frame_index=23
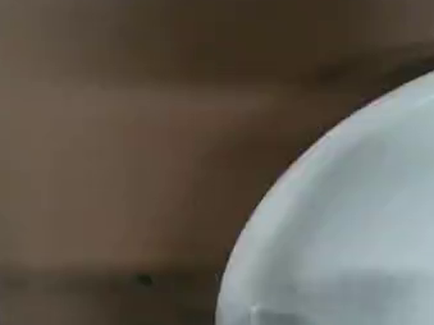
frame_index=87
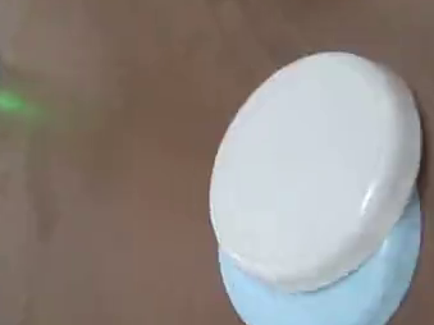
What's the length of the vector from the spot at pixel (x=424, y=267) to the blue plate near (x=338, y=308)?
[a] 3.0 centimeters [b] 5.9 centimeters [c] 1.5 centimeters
[b] 5.9 centimeters
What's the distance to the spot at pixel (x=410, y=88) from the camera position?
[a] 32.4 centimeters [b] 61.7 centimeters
[a] 32.4 centimeters
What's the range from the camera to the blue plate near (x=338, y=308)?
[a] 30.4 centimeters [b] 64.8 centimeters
[a] 30.4 centimeters
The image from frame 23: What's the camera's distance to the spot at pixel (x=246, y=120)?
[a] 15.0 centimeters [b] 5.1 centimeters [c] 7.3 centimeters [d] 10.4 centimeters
[a] 15.0 centimeters
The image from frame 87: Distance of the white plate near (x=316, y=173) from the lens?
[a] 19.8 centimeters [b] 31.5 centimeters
[b] 31.5 centimeters
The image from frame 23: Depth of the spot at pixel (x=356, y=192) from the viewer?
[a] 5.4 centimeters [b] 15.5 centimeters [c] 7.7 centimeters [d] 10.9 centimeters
[b] 15.5 centimeters
